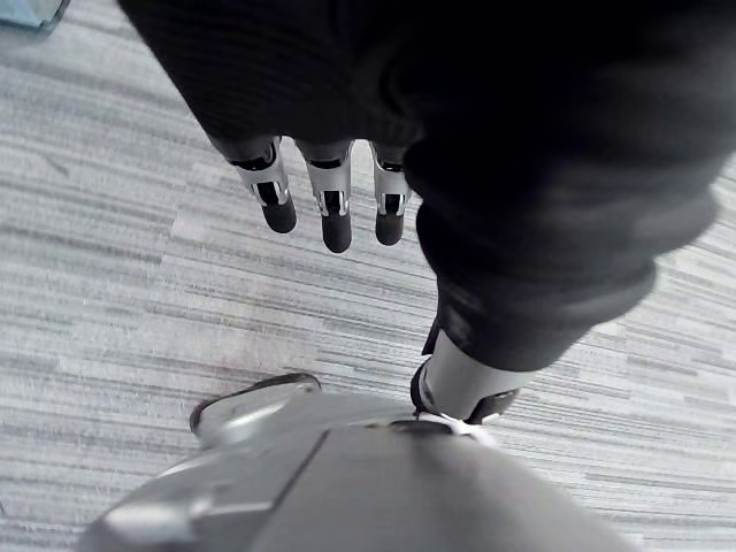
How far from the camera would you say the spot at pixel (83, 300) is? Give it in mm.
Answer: 493mm
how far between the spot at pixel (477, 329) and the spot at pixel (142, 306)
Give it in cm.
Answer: 57.6cm
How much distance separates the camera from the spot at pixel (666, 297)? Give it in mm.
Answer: 838mm
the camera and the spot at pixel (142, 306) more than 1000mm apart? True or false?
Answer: False
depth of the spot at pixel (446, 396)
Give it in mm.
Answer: 103mm
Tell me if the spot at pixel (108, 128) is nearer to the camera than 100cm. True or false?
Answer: True
